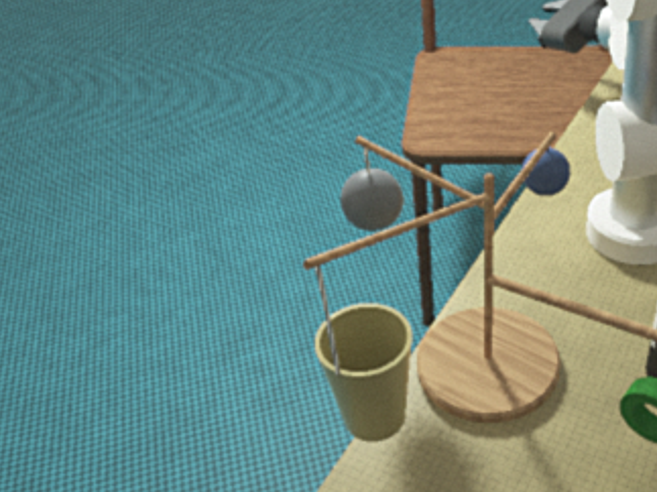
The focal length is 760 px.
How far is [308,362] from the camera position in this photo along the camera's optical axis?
63.48 inches

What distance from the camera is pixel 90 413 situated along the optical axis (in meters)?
1.597

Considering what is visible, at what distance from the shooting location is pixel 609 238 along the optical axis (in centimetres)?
77.1

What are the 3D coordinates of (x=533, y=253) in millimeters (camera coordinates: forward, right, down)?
(813, 227, 8)

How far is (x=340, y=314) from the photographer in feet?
1.791

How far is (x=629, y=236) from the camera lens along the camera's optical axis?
0.760 m

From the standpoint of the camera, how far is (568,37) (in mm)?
958

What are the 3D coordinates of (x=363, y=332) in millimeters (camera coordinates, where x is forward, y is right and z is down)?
(561, 27, 64)

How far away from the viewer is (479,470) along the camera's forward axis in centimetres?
62.2

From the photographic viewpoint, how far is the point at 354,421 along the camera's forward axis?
0.548m

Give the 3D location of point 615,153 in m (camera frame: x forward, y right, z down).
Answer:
(0.714, 0.284, -0.092)

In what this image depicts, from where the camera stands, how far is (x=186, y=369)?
5.414 feet
